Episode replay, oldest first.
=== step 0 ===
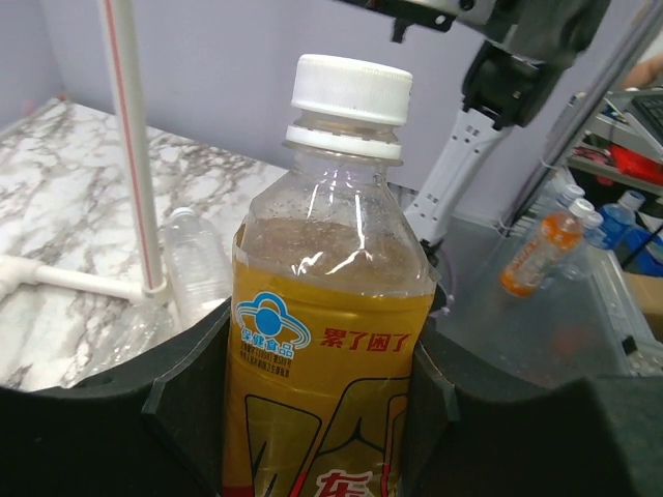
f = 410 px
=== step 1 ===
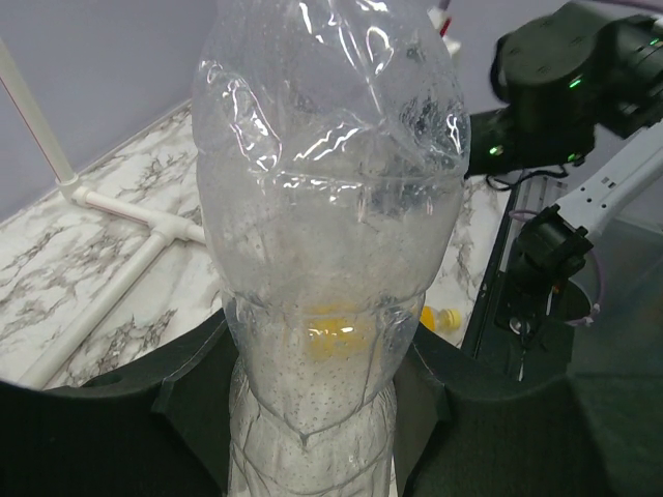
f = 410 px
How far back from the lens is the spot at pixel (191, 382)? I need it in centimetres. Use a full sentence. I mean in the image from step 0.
The distance between the lens and the spot at pixel (191, 382) is 8.6 cm.

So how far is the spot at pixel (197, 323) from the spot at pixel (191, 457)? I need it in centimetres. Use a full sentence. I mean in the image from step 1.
The vector from the spot at pixel (197, 323) to the spot at pixel (191, 457) has a length of 50.6 cm.

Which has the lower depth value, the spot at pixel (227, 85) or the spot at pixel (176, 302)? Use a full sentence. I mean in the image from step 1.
Looking at the spot at pixel (227, 85) and the spot at pixel (176, 302), the camera sits closer to the spot at pixel (227, 85).

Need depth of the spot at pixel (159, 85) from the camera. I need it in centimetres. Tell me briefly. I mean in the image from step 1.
The spot at pixel (159, 85) sits 83.1 cm from the camera.

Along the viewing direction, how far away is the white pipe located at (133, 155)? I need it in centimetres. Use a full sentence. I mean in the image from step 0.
The estimated depth of the white pipe located at (133, 155) from the camera is 39.8 cm.

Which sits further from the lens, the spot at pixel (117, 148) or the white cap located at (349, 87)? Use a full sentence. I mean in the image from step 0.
Comparing how far the white cap located at (349, 87) and the spot at pixel (117, 148) are from the camera, the farther is the spot at pixel (117, 148).

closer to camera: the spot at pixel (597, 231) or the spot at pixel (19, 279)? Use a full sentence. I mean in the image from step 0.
From the camera's viewpoint, the closer of the spot at pixel (597, 231) and the spot at pixel (19, 279) is the spot at pixel (19, 279).

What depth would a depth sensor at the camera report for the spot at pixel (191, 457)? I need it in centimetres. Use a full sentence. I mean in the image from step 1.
In camera coordinates, the spot at pixel (191, 457) has a depth of 7.9 cm.

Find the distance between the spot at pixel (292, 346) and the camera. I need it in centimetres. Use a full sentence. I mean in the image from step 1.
The camera is separated from the spot at pixel (292, 346) by 8.6 cm.

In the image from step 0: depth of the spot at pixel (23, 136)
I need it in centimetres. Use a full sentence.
Judging by eye, the spot at pixel (23, 136) is 76.8 cm from the camera.

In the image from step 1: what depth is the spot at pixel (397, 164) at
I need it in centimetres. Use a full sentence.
The camera depth at the spot at pixel (397, 164) is 7.7 cm.

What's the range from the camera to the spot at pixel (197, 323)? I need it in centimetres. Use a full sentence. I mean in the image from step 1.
The estimated depth of the spot at pixel (197, 323) from the camera is 55.6 cm.

